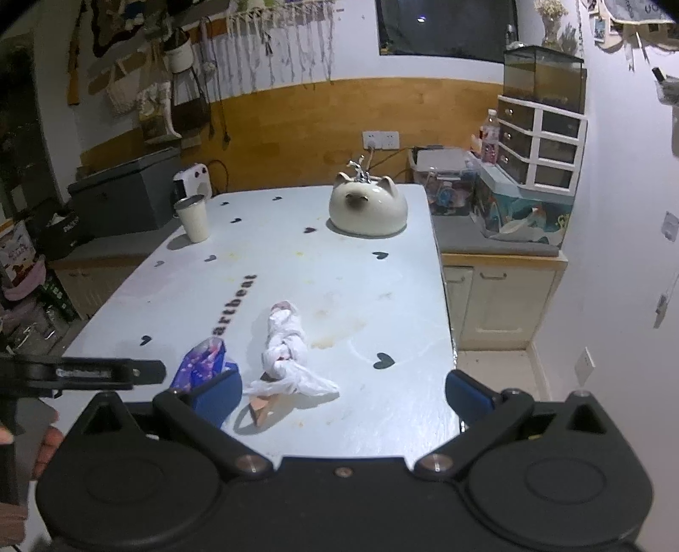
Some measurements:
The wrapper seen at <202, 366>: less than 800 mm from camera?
Yes.
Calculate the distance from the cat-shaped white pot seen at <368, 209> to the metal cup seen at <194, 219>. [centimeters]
roughly 42.1 cm
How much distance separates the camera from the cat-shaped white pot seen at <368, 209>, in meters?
Roughly 0.626 m from the viewpoint.
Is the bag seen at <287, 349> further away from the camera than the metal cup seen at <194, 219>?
No.
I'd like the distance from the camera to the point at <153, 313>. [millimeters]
Somewhere near 518 mm.
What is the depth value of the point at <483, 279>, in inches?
Roughly 42.5 in.
